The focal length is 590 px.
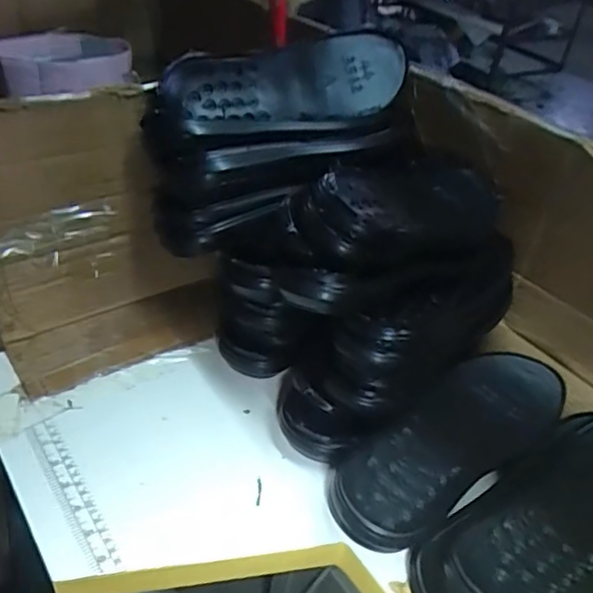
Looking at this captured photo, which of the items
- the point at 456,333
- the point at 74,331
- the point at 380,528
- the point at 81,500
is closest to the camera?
the point at 380,528

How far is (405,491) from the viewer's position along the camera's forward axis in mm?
483

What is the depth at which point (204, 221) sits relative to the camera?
1.993ft

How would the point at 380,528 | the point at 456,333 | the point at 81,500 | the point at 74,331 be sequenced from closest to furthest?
the point at 380,528
the point at 81,500
the point at 456,333
the point at 74,331

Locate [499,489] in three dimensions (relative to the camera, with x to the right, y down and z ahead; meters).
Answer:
(0.172, 0.164, 0.499)

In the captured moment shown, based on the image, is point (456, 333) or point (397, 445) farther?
point (456, 333)

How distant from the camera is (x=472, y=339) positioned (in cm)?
60.9

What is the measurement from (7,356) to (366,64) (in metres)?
0.51

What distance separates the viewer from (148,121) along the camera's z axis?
58.8 cm

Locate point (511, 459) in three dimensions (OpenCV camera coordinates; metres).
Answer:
(0.192, 0.145, 0.525)

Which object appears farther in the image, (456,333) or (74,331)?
(74,331)

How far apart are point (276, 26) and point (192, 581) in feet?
2.19

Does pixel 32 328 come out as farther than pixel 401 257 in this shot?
Yes

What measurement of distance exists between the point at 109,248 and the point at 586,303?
53.3 cm

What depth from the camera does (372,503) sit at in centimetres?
46.7

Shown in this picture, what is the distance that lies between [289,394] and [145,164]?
0.976 feet

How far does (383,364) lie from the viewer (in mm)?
500

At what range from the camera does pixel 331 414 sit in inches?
21.14

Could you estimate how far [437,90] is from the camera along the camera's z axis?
669mm

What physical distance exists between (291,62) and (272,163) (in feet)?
0.40

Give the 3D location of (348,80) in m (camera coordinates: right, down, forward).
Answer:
(0.057, -0.239, 0.650)

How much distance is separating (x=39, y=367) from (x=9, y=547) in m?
0.76

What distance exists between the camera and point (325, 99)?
25.25 inches
